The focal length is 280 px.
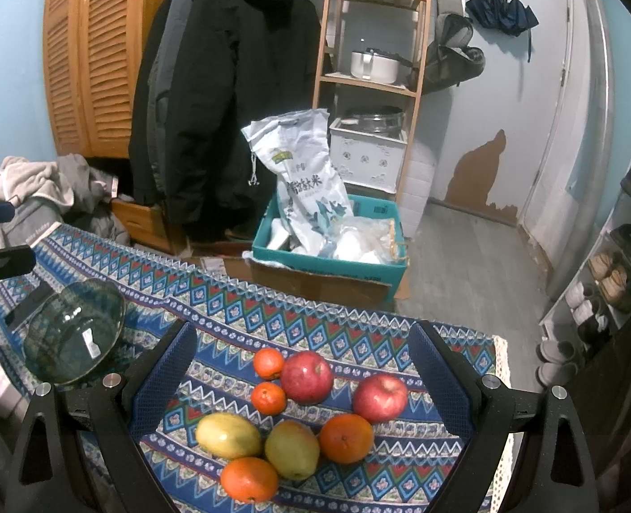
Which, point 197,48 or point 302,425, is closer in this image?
point 302,425

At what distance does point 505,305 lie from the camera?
98.2 cm

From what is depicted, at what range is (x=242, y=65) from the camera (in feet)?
1.715

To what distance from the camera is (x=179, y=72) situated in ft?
1.606

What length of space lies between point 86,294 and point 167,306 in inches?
7.76

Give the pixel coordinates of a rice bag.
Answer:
(302, 183)

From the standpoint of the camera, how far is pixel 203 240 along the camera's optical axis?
954 mm

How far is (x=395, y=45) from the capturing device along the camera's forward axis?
0.743 metres

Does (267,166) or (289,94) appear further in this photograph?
(289,94)

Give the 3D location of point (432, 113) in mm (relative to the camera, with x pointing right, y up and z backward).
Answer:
(453, 539, -887)

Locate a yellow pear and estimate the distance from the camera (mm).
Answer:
[292,449], 245 mm

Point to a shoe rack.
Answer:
(620, 272)

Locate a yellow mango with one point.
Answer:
(228,436)

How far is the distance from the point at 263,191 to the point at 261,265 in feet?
0.683

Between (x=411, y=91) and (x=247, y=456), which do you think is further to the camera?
(x=411, y=91)

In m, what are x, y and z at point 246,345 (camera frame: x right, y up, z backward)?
(-0.106, -0.137, -0.402)

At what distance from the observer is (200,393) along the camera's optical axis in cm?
33.0

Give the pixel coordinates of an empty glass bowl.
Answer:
(74,330)

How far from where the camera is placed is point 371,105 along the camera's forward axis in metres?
0.854

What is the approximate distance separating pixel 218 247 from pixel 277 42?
68.8cm

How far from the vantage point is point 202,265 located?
818mm

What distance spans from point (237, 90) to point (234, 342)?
555 mm

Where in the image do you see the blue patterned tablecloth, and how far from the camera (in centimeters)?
(360, 330), 42.6 centimeters
